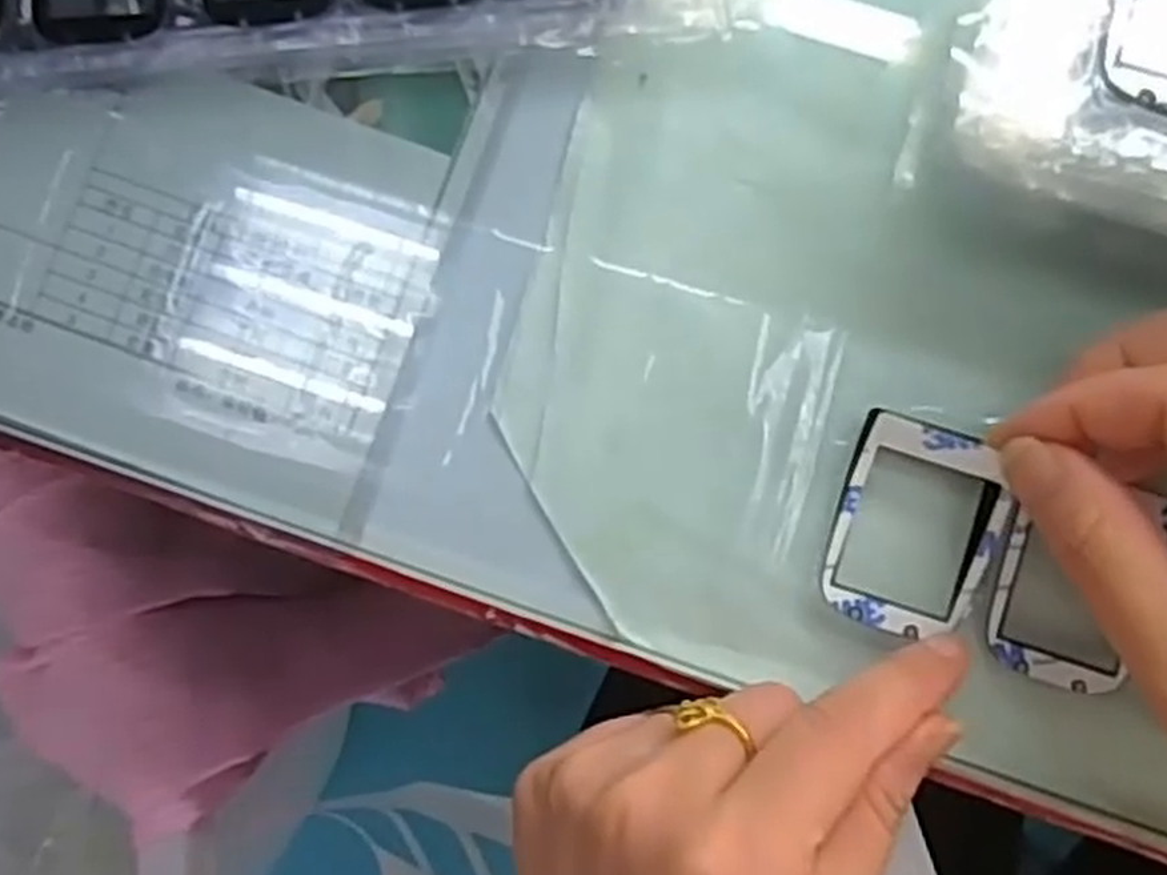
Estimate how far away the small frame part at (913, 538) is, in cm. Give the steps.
Edges: (948, 429), (883, 632)
Actual span: about 5.1 cm
Span in pixels = sqrt((948 - 883)^2 + (632 - 429)^2) = 213 px
Focal length: about 1070 px
Distance = focal length * actual span / span in pixels = 1070 * 5.1 / 213 = 25.6 cm
